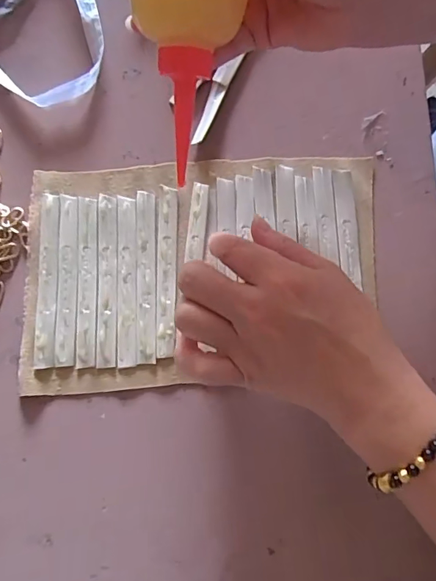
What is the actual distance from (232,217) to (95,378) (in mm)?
140

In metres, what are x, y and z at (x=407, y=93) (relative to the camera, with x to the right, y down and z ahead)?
(0.138, -0.145, 0.311)

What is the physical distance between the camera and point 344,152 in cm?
30.9

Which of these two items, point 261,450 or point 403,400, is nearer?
point 403,400

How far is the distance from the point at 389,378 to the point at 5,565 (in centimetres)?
25.8

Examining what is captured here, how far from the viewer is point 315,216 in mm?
304

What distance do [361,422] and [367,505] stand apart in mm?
80

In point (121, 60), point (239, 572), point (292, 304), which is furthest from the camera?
point (121, 60)

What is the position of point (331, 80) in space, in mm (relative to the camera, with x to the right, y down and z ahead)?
(83, -156, 314)

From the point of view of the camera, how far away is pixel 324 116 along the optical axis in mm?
312

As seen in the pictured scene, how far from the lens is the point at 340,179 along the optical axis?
30.4 cm

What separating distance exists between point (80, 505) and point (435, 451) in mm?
213

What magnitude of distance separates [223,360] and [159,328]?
0.07 meters

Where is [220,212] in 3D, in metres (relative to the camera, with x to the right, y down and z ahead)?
(0.002, -0.057, 0.312)

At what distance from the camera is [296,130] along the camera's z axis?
1.026 ft

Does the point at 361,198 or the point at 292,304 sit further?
the point at 361,198

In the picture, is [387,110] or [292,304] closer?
[292,304]

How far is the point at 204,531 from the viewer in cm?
29.9

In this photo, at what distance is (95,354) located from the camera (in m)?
0.31

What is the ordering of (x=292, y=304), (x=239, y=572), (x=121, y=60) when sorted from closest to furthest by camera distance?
1. (x=292, y=304)
2. (x=239, y=572)
3. (x=121, y=60)

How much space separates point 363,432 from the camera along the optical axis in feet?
0.80

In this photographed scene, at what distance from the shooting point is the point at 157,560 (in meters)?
0.30

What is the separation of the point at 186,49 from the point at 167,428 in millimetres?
228
